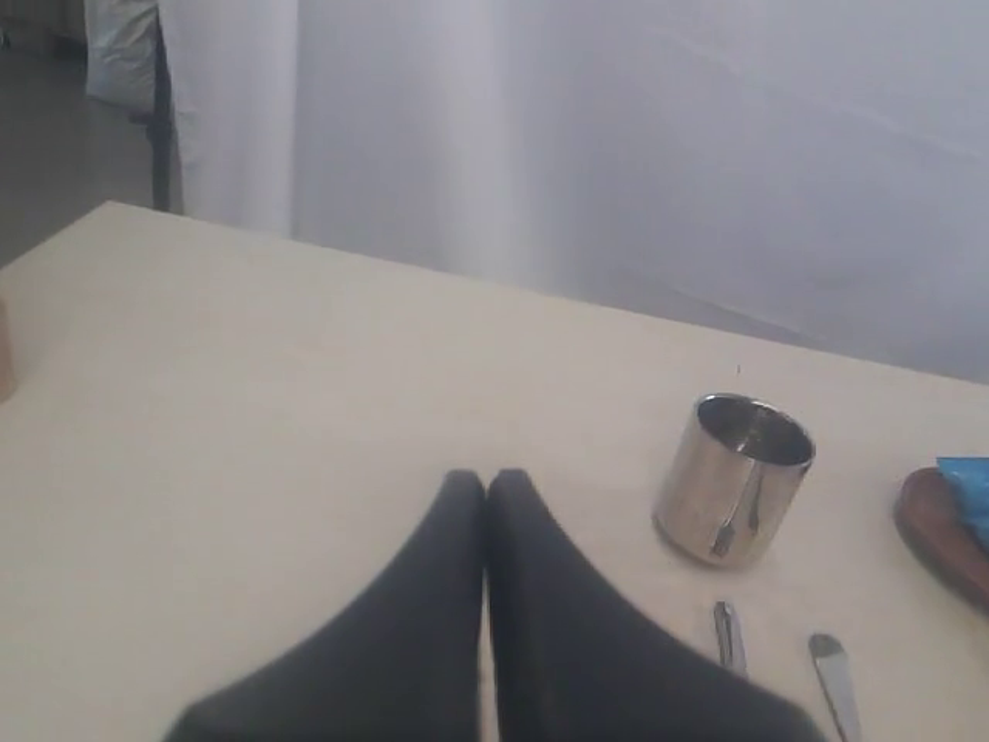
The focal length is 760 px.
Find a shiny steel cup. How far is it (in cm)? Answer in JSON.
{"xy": [744, 459], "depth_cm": 39.9}
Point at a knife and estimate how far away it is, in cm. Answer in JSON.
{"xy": [829, 656], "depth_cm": 39.8}
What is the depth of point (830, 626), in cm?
42.0
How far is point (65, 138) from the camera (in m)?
2.563
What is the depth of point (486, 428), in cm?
51.3
